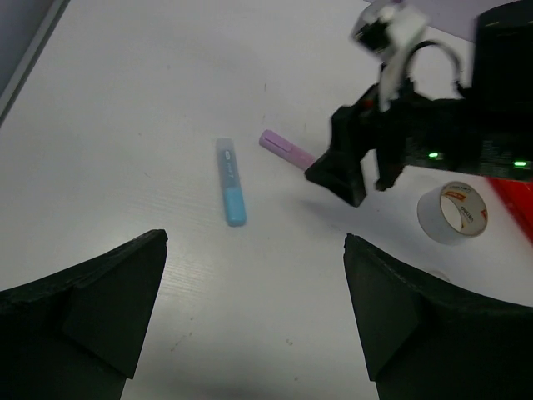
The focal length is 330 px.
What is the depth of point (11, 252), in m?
0.34
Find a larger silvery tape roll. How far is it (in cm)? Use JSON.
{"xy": [467, 200], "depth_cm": 48.9}
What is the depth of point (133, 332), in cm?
11.5
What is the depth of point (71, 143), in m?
0.40
